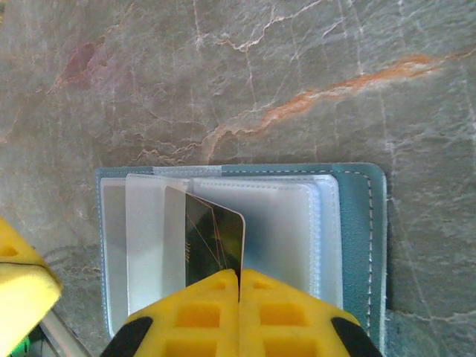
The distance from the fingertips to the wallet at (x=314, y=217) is 3 centimetres.
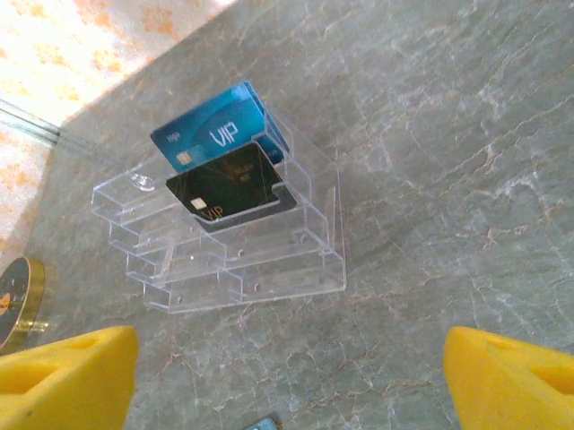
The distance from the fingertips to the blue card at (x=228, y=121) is 17 centimetres.
